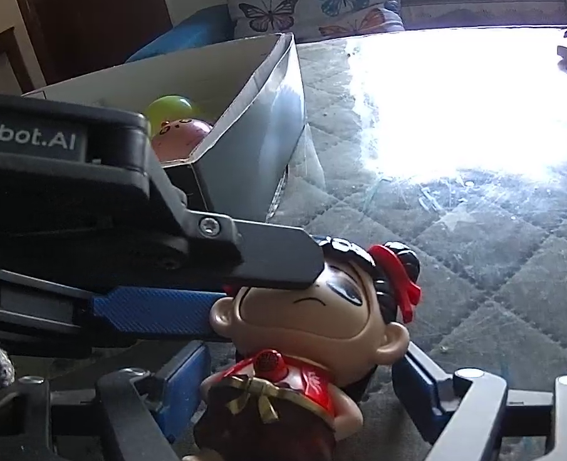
what depth is the cardboard box near (264, 117) at
No need to be exact. -> 24 centimetres
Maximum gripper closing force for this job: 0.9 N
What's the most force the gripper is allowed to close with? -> 0.9 N
Along the viewing direction, how far away is the spot at (197, 332)? No need to be exact. -> 16 centimetres
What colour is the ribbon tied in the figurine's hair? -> The ribbon in its hair is red.
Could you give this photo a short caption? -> Robot gripper reaching for a toy figurine
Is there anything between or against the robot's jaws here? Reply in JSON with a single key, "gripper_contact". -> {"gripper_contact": "small doll-like figurine"}
